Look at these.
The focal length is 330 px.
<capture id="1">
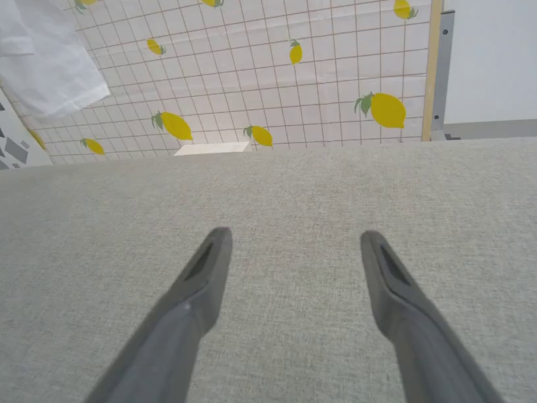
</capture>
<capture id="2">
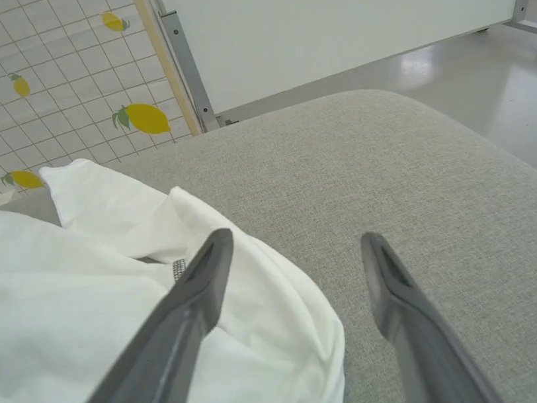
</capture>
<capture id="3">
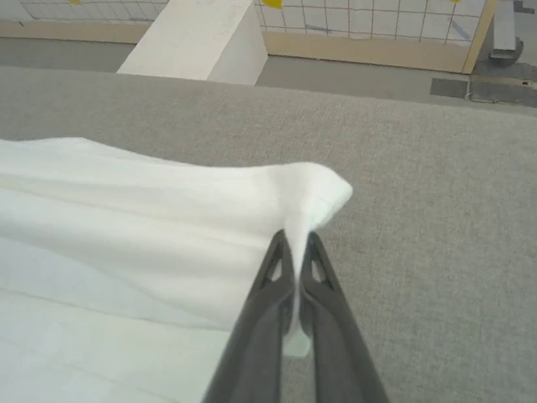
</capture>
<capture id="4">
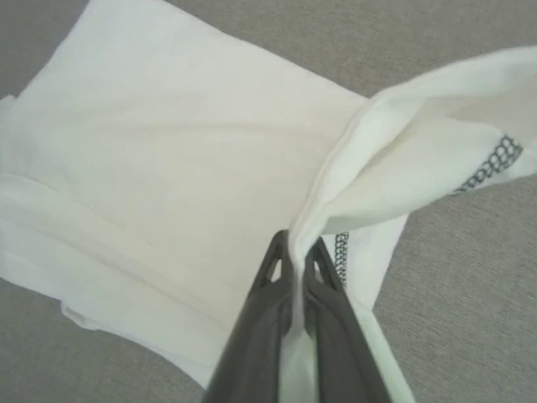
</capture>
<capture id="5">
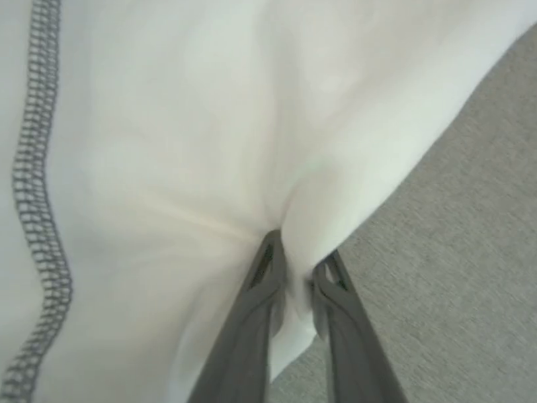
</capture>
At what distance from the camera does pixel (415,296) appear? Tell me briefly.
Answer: Around 12.6 centimeters.
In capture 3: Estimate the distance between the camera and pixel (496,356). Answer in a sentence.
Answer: That's 13.6 centimeters.
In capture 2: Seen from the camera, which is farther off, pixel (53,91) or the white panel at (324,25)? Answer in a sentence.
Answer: The white panel at (324,25) is deeper.
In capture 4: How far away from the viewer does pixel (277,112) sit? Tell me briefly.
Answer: Estimated at 20.9 centimeters.
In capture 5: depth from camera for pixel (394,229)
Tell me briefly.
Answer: Depth: 12.6 centimeters.
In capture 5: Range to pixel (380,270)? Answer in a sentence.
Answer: The depth is 12.5 centimeters.
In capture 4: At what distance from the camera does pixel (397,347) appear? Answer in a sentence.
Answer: I'd estimate 16.4 centimeters.
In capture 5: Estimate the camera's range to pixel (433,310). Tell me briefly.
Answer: Depth: 12.6 centimeters.
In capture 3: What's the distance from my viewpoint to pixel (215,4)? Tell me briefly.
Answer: 75.0 centimeters.
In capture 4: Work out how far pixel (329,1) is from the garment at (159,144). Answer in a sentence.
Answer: That's roughly 16.0 centimeters.
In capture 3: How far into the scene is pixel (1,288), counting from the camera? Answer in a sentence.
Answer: The camera is 20.3 centimeters from pixel (1,288).
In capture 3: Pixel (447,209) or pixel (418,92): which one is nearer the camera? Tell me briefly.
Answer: Closer: pixel (447,209)
